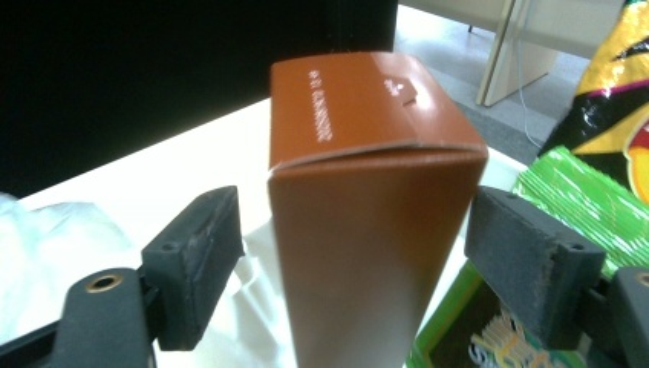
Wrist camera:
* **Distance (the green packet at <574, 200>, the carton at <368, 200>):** 9.7 cm.
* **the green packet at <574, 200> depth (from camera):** 12.5 cm.
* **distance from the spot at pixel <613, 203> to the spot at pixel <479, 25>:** 161.5 cm.
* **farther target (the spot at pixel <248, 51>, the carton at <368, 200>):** The spot at pixel <248, 51>.
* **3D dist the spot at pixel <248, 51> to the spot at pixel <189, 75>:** 22.9 cm.
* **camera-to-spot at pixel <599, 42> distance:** 115.4 cm.
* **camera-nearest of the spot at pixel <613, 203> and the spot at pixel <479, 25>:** The spot at pixel <613, 203>.
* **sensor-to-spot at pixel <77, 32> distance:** 88.8 cm.
